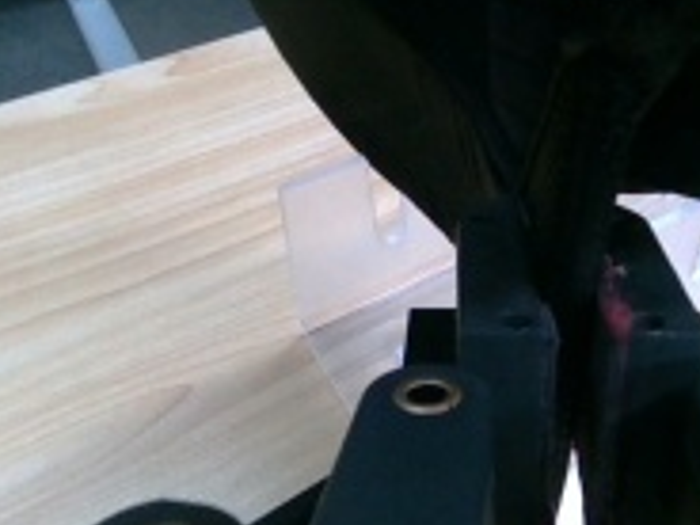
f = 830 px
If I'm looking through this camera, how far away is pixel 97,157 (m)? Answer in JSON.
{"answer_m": 0.342}
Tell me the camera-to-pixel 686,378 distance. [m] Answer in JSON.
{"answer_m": 0.077}
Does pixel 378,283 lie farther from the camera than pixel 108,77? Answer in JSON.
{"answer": false}
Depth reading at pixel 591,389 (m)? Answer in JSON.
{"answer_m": 0.085}
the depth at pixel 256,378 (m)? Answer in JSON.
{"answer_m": 0.270}
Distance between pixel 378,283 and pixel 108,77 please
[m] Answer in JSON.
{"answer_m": 0.175}
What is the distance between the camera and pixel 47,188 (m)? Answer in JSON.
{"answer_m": 0.331}
